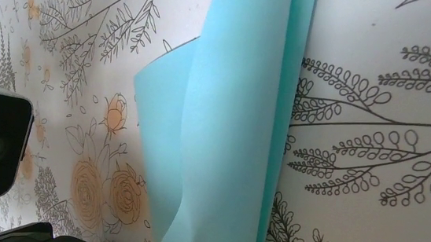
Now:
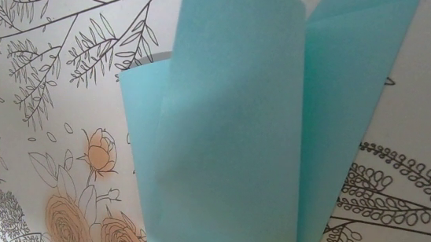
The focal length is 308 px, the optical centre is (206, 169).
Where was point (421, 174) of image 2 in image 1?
[332, 73]
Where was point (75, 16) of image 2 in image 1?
[108, 8]
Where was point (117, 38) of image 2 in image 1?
[133, 19]
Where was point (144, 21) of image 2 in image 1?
[151, 1]
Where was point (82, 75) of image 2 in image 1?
[109, 52]
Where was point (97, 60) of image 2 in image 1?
[119, 38]
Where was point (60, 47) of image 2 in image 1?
[96, 35]
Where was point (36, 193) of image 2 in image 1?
[67, 163]
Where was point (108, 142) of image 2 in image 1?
[122, 103]
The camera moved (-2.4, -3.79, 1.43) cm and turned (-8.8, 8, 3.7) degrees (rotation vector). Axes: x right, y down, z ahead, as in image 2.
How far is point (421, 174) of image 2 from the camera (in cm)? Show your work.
Match in image 1: (332, 73)
Lens distortion: small
Corrected for the turn = (332, 73) rotated by (8.8, -8, -3.7) degrees = (282, 17)
Parallax in y = 17 - 174 = -157 px
Pixels from centre = 17 - 169 = -152 px
Depth = (focal length · move down - pixels from centre · move ahead) / parallax = (308 · (-3.79) - (-152) · 1.43) / (-157) = (-1167.32 - (-217.36)) / (-157) = -949.96 / (-157) = 6.1 cm
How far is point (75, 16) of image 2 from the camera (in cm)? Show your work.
Match in image 1: (108, 8)
Lens distortion: small
Corrected for the turn = (108, 8) rotated by (8.8, -8, -3.7) degrees = (31, -62)
Parallax in y = -62 - 16 = -78 px
Pixels from centre = -62 - 169 = -231 px
Depth = (focal length · move down - pixels from centre · move ahead) / parallax = (308 · (-3.79) - (-231) · 1.43) / (-78) = (-1167.32 - (-330.33)) / (-78) = -836.99 / (-78) = 10.7 cm
